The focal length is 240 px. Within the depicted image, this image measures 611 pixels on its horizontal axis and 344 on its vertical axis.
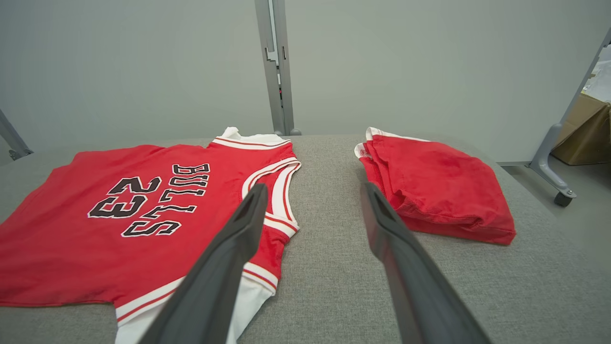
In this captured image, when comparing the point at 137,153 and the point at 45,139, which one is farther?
the point at 45,139

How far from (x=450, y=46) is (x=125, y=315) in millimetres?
799

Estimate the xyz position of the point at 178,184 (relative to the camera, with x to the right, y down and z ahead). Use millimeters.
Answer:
(-185, 21, 340)

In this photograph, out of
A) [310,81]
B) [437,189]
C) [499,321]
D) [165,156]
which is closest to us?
[499,321]

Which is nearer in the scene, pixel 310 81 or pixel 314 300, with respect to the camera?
pixel 314 300

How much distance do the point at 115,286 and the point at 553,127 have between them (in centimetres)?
114.8

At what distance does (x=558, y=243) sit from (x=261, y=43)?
2.088 ft

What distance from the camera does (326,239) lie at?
10.36 inches

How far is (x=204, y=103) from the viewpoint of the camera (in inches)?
25.74

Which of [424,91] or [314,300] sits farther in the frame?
[424,91]

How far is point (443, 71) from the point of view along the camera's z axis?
636mm

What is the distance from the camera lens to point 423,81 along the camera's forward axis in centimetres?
65.1

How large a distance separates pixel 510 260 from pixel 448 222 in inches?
2.92

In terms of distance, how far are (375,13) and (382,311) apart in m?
0.61

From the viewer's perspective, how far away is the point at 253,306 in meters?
0.20

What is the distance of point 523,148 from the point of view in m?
0.78

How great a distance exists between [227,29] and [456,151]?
0.54 metres

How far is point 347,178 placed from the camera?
0.35m

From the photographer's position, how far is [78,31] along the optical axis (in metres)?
0.53

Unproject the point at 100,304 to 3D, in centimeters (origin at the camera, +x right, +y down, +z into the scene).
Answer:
(-19.5, 12.7, 21.3)

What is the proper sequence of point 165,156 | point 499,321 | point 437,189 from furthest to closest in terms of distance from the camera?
point 165,156, point 437,189, point 499,321

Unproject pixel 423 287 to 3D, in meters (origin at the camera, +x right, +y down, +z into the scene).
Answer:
(0.031, 0.032, 0.063)

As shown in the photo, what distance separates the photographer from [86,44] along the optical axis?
54.8 centimetres
